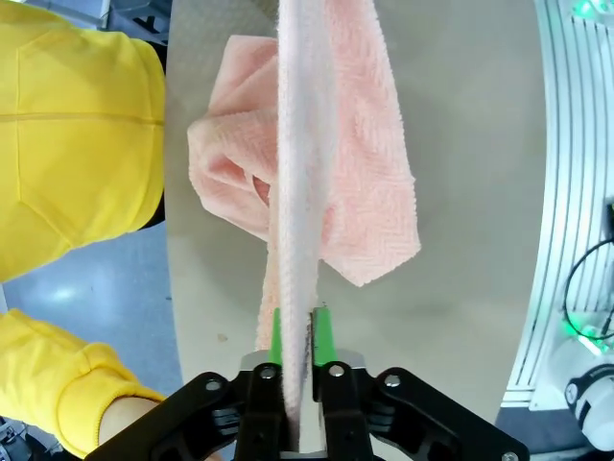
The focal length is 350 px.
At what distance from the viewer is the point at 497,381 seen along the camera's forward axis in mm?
477

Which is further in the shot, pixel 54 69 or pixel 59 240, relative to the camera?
pixel 59 240

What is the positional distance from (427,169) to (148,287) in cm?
165.6

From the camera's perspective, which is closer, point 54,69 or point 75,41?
point 54,69

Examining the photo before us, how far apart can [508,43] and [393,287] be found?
398 mm

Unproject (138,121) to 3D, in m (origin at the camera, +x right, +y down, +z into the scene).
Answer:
(-0.265, -0.181, 0.487)

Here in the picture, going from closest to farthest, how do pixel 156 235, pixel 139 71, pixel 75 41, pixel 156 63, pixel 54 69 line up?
pixel 54 69, pixel 75 41, pixel 139 71, pixel 156 63, pixel 156 235

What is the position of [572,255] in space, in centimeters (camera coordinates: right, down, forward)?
(51.6, 3.8, 53.5)

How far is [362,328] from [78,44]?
1.940ft

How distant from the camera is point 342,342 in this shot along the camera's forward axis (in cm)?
53.0

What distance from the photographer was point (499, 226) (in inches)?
17.20

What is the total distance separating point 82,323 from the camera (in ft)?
6.366

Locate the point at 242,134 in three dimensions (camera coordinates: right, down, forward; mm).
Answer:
(-77, -122, 405)

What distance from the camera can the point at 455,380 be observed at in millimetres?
496

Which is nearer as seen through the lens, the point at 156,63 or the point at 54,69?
the point at 54,69

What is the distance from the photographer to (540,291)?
0.566m

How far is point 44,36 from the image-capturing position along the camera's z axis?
0.298 metres

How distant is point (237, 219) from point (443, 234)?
30.2cm

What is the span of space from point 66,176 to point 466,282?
1.885 feet

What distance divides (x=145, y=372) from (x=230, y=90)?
194.4cm

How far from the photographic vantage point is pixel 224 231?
0.543m

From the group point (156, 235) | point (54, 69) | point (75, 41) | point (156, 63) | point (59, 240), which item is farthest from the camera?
point (156, 235)

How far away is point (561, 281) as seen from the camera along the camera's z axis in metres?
0.549
